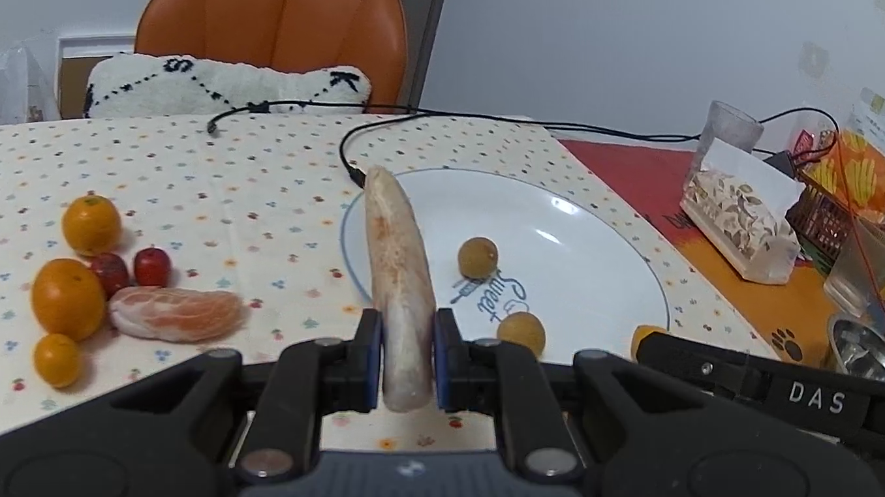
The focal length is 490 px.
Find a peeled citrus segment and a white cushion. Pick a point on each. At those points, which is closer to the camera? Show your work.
Peeled citrus segment: at (399, 286), depth ~ 14.4 cm
White cushion: at (226, 90), depth ~ 69.7 cm
Compare the depths: 14.4 < 69.7
Closer: peeled citrus segment
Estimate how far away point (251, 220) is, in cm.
31.8
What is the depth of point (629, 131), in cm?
101.8
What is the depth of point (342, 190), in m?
0.377
